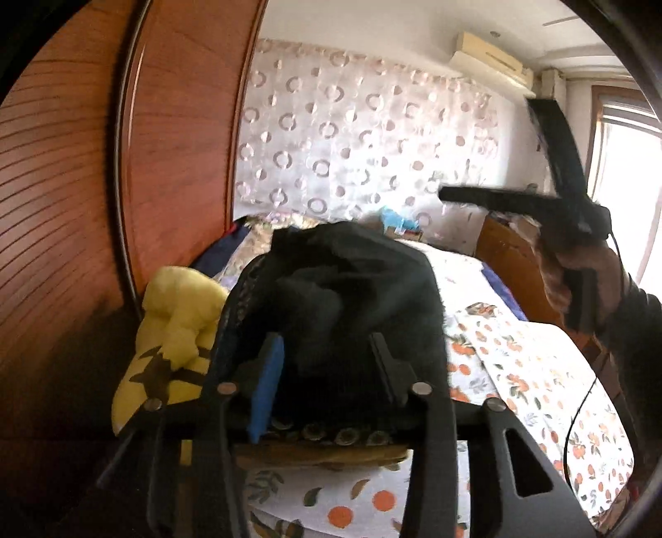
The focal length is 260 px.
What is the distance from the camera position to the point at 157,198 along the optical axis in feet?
1.763

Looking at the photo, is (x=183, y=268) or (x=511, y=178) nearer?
(x=183, y=268)

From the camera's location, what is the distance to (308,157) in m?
1.783

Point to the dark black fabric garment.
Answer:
(344, 290)

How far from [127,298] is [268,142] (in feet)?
5.380

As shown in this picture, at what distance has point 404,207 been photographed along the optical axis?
6.456 ft

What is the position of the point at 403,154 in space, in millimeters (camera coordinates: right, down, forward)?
(613, -964, 1752)

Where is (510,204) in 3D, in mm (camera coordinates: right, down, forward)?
(170, -68, 181)

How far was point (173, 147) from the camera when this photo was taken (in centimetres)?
54.2

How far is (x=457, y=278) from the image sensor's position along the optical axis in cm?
115.5

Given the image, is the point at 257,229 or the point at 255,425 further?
the point at 257,229

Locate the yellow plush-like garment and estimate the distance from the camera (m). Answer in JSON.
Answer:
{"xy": [178, 323], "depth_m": 0.342}

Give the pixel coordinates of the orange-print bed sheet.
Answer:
(538, 373)

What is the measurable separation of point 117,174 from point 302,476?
23.00 inches

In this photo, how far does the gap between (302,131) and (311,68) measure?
537 mm

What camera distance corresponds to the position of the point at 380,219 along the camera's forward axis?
79.31 inches

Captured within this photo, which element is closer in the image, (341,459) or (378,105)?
(341,459)

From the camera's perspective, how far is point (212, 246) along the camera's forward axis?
0.928 m

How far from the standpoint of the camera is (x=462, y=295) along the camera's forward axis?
1.005m

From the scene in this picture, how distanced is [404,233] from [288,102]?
4.367 feet
